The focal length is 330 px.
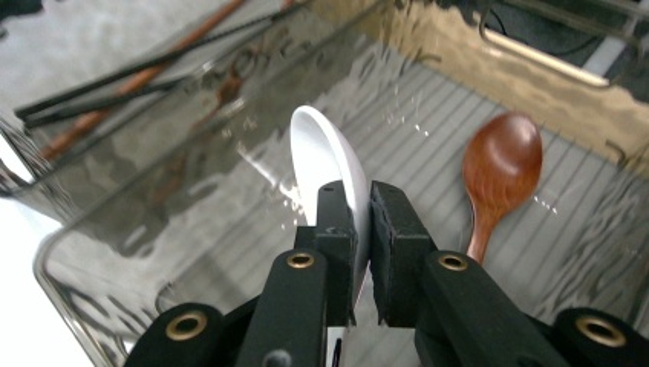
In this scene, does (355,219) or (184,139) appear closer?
(355,219)

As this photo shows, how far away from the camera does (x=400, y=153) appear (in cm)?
21.4

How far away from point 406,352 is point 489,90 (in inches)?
7.16

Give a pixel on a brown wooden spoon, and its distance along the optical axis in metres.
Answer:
(502,173), 0.180 metres

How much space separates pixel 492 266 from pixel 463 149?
0.077 metres

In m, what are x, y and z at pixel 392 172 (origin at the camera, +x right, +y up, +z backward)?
(0.043, 0.007, -0.208)

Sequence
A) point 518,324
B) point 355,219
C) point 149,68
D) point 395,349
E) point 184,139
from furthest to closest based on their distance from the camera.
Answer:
point 149,68, point 395,349, point 184,139, point 355,219, point 518,324

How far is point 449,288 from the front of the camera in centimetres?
6.0

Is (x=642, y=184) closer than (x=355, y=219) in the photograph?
No

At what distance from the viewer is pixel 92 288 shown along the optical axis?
0.123 meters

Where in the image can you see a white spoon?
(325,156)

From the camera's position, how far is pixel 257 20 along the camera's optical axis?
0.960ft

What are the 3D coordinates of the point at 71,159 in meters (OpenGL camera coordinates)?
(-0.101, 0.009, -0.132)

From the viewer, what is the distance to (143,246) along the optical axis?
5.81 inches

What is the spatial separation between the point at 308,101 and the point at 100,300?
0.130 metres

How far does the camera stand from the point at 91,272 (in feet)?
0.424

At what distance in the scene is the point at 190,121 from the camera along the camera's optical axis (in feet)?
0.537

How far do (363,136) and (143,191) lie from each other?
13.9cm

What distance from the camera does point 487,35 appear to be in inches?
8.61
